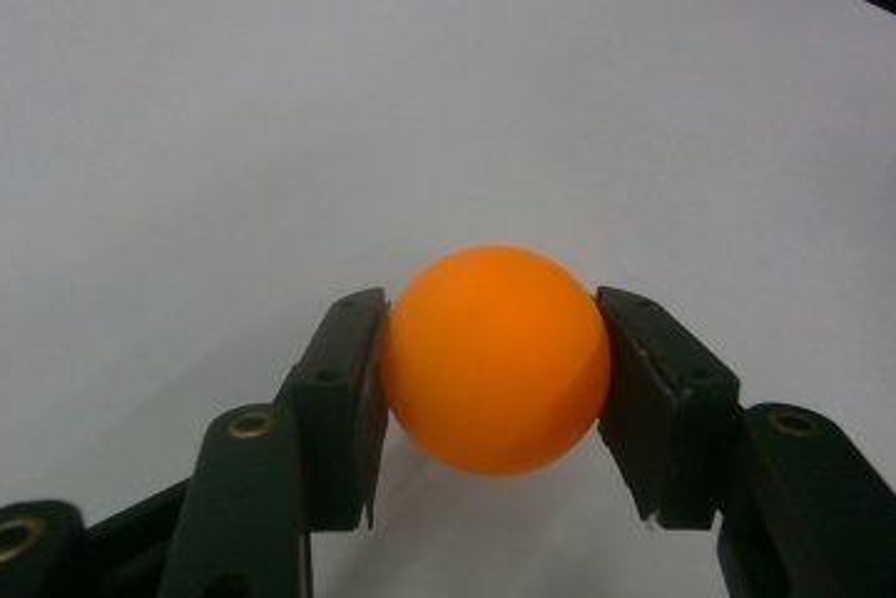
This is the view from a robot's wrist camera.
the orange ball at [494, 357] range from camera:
69 mm.
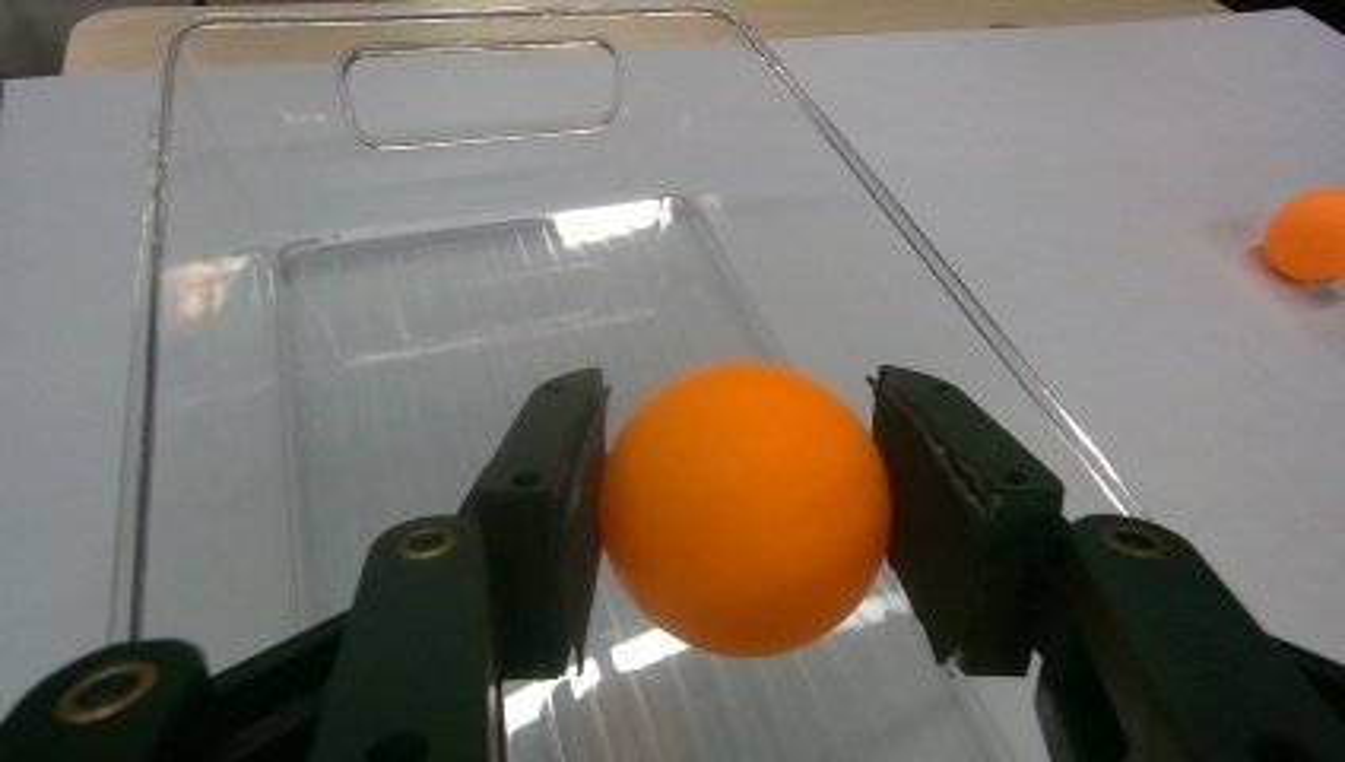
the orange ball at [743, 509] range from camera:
79 mm.
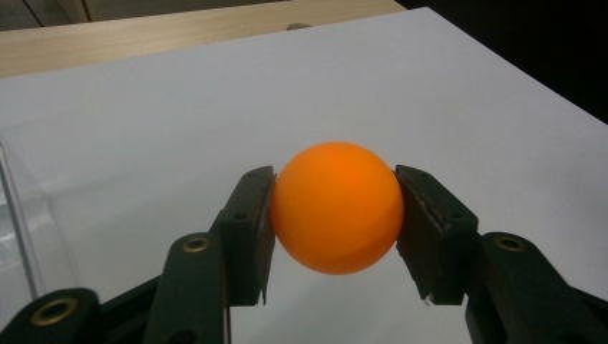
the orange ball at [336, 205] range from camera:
71 mm.
